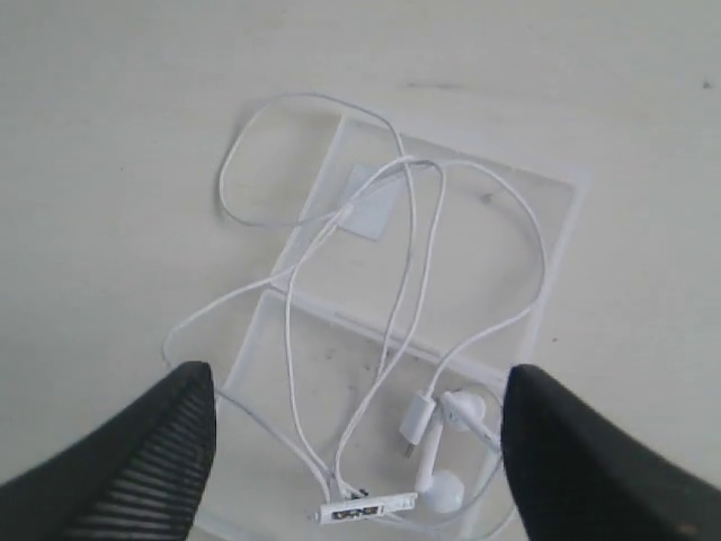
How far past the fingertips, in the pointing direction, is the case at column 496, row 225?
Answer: The case at column 496, row 225: 13.1 cm.
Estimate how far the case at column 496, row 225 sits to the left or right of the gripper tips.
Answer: That's 6.2 cm to the right.
